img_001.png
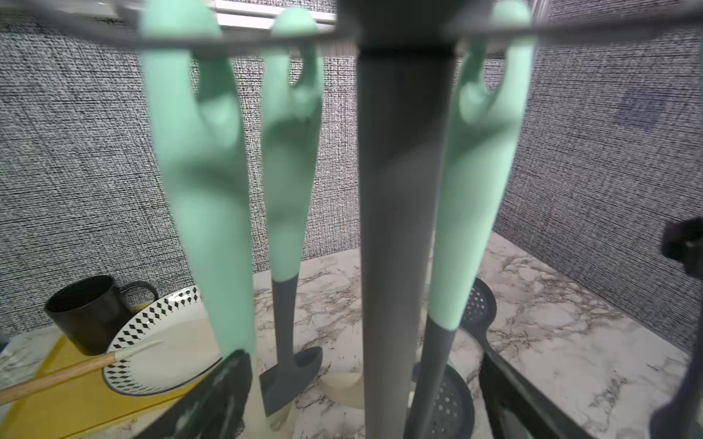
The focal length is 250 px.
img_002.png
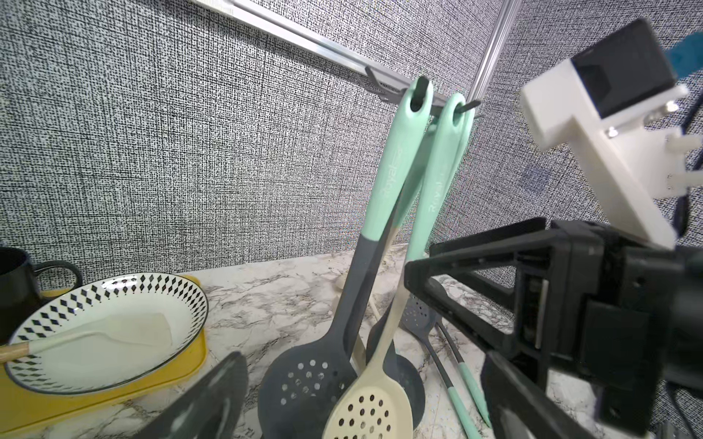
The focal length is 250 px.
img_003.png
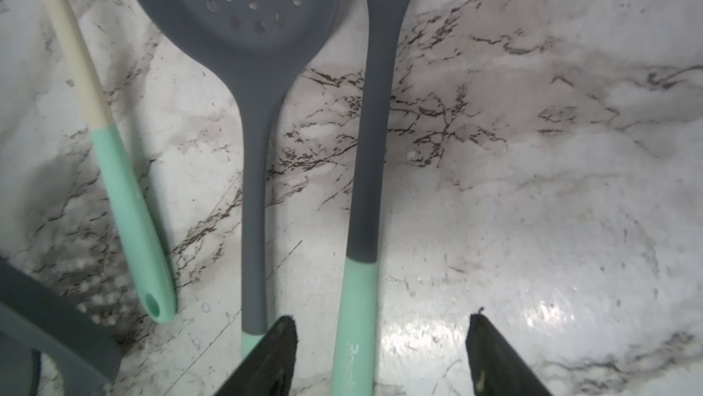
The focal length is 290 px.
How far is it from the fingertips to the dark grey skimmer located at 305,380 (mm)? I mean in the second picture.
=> 178 mm
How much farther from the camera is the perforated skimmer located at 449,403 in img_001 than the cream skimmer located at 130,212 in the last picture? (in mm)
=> 180 mm
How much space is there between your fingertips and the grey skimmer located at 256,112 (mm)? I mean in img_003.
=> 108 mm
